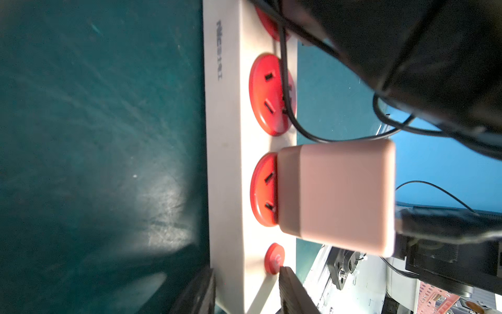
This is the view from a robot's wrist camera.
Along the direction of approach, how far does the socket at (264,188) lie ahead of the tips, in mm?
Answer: 9 millimeters in the pointing direction.
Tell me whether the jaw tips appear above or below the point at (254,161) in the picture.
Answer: In the picture, the jaw tips are below the point at (254,161).
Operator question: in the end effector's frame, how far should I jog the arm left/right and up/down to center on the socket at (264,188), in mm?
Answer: It's 8 millimeters to the right and 41 millimeters up in the gripper's frame.
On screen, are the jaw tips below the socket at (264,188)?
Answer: Yes.
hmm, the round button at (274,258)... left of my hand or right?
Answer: From what I can see, right.
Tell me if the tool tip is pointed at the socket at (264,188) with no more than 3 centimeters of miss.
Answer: no
